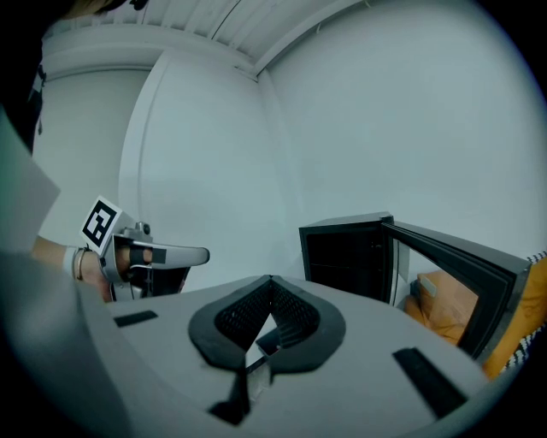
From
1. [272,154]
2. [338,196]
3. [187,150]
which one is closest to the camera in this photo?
[187,150]

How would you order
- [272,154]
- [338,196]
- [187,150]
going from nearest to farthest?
[187,150]
[338,196]
[272,154]

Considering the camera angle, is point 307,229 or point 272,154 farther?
point 272,154

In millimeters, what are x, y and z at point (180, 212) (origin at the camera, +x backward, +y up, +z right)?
(-538, 18, -442)

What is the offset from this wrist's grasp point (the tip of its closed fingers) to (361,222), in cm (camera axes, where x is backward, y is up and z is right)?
(-32.6, 2.8, 34.1)

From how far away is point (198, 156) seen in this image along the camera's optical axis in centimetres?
62.3

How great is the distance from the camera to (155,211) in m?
0.46

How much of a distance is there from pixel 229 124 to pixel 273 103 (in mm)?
655

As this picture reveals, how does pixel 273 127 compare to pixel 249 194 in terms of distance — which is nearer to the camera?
pixel 249 194

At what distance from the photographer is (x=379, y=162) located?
60.7cm

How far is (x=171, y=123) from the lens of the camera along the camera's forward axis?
0.51 meters

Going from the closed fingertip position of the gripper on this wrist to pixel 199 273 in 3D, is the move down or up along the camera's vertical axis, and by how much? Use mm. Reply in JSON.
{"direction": "down", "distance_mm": 229}

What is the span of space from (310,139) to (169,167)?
0.95 metres

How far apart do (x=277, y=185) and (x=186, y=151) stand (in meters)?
0.68

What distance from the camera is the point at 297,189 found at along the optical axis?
97.5 cm

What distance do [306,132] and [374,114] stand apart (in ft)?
1.67

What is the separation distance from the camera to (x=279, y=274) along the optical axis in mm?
928

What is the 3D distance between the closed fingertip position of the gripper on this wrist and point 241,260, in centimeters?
68.4

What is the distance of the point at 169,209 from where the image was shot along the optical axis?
0.50 m

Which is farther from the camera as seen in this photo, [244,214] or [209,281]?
[244,214]

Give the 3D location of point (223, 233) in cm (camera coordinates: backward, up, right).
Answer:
(-68.0, -9.7, -27.6)

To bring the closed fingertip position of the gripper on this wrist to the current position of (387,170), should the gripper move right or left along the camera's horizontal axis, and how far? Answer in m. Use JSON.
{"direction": "right", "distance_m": 0.667}

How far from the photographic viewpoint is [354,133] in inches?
26.51

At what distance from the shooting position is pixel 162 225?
1.554ft

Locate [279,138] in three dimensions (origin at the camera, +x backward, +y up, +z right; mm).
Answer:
(-1059, 704, 57)

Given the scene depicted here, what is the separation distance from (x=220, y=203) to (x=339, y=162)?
793 millimetres

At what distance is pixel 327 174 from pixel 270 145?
562 millimetres
